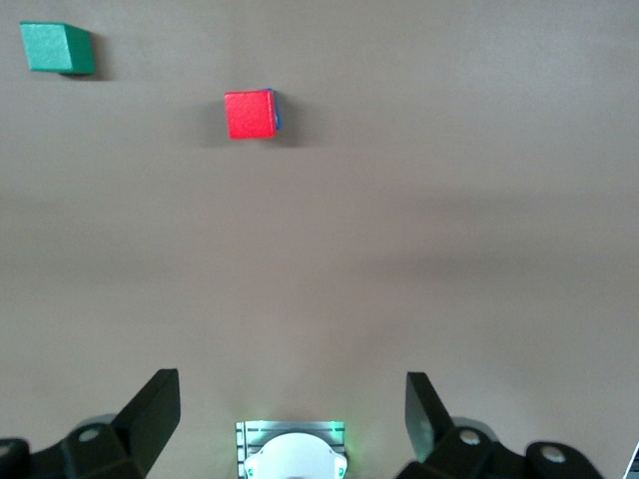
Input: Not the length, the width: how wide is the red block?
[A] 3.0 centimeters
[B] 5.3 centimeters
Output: B
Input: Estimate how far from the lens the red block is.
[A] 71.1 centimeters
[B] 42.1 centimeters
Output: B
